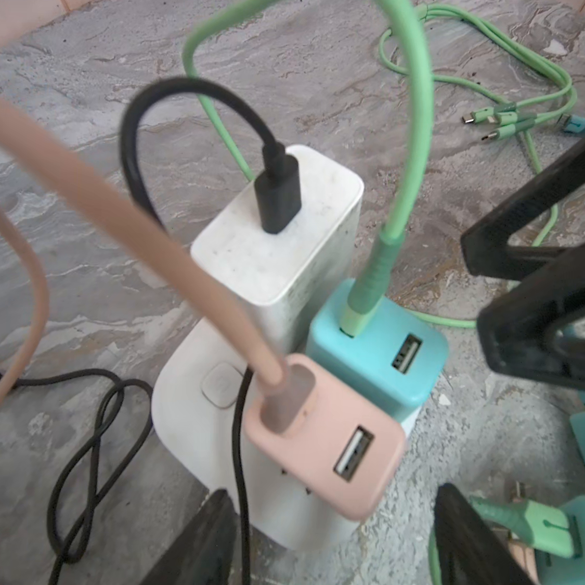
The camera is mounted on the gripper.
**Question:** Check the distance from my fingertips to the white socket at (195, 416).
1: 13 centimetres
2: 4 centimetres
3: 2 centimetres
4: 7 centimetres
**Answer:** 4

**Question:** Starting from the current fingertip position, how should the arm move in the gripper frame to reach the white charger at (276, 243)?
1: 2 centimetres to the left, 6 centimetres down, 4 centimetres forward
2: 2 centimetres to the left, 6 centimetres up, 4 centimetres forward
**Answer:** 2

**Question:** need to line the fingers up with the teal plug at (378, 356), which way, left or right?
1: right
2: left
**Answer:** 1

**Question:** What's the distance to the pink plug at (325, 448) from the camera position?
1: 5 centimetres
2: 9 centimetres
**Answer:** 2

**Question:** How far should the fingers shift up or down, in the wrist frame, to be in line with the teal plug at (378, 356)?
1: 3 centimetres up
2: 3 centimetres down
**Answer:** 1

